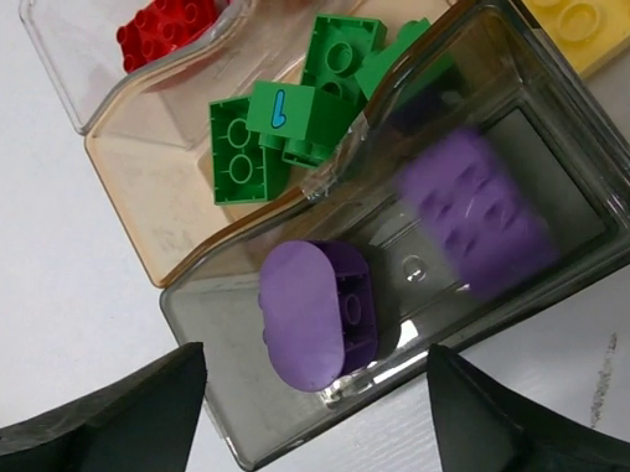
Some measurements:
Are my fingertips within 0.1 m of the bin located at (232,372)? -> yes
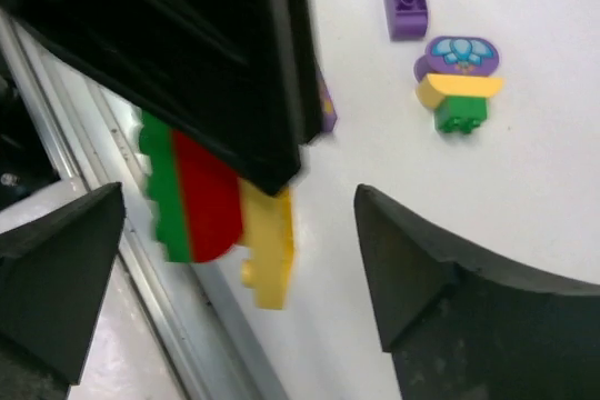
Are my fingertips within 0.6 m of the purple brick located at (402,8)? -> yes
